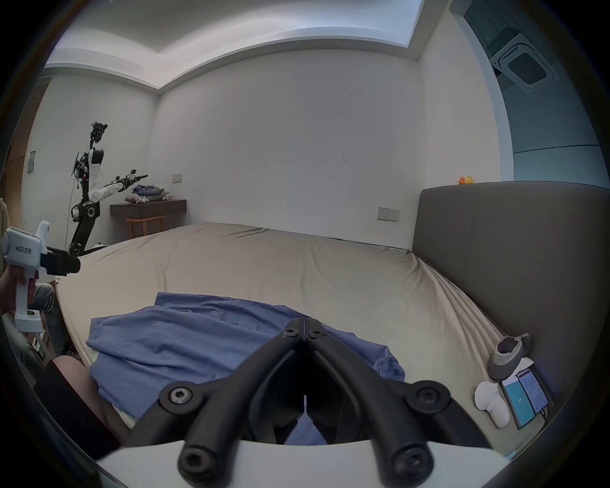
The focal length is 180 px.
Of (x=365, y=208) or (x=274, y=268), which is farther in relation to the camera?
(x=365, y=208)

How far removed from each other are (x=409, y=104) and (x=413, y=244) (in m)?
1.193

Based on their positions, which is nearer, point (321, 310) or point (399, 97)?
point (321, 310)

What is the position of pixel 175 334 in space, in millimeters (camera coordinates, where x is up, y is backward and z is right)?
(-206, -312, -298)

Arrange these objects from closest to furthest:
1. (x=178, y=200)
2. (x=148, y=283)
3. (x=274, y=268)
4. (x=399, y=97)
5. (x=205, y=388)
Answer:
(x=205, y=388) → (x=148, y=283) → (x=274, y=268) → (x=399, y=97) → (x=178, y=200)

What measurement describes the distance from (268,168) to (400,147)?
42.92 inches

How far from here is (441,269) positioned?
0.799 m

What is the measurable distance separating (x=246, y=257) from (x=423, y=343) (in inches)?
31.05

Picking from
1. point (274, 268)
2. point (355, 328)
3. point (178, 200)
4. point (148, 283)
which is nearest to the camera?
point (355, 328)

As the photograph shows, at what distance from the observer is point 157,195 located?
1.451m

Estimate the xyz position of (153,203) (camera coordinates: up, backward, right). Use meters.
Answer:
(0.373, -1.249, -1.390)

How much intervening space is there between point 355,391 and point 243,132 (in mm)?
1776

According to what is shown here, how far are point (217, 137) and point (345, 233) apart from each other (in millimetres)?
1510

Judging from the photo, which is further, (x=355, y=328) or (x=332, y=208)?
(x=332, y=208)

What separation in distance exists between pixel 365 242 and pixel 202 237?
121.9 centimetres

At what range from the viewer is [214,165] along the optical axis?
4.881ft

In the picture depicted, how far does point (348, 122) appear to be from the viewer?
1199 millimetres

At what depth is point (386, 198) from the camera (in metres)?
1.284

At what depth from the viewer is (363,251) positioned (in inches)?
44.86

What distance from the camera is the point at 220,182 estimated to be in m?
1.520

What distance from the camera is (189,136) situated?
4.775ft

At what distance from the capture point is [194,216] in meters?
1.672

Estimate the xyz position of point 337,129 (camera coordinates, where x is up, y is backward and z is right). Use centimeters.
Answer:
(91.2, -122.9, 26.0)
